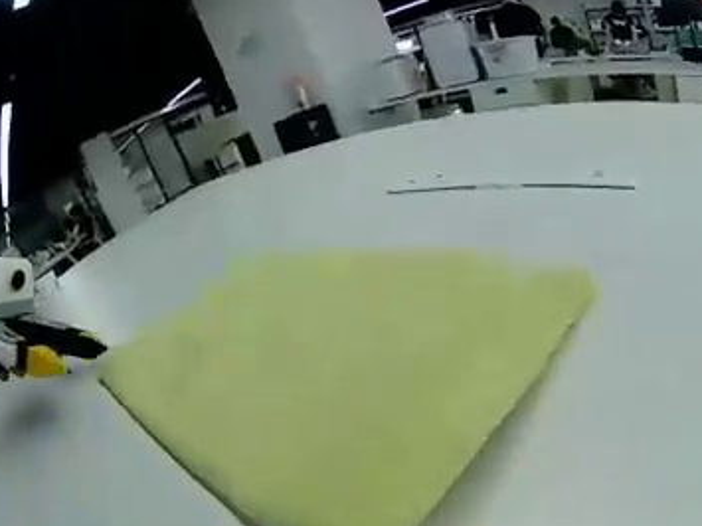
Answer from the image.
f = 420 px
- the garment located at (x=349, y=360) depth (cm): 22
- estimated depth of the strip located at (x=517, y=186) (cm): 40
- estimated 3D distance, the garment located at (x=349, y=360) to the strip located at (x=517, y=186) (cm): 28
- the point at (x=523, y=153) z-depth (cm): 51
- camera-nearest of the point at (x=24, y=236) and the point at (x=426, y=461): point at (x=426, y=461)
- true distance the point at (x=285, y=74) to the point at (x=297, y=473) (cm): 306
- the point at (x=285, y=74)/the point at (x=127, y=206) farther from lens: point at (x=127, y=206)
